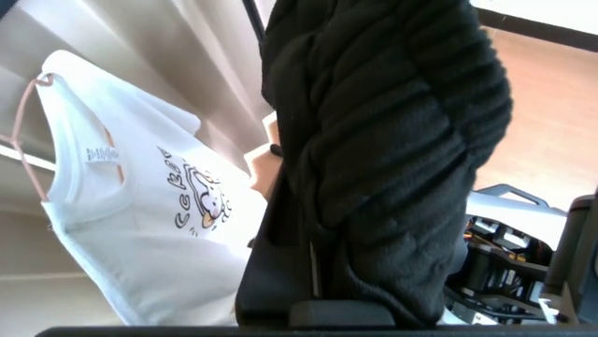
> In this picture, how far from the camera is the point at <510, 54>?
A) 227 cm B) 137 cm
B) 137 cm
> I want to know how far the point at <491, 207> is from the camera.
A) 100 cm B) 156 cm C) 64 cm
A) 100 cm
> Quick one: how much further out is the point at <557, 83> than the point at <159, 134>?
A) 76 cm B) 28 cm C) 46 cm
A) 76 cm
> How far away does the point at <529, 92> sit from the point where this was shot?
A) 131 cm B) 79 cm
A) 131 cm
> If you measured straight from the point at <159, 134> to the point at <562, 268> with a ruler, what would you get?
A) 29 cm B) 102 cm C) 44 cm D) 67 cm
D) 67 cm
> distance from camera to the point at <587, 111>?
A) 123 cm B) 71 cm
A) 123 cm
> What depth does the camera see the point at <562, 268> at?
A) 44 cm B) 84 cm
A) 44 cm
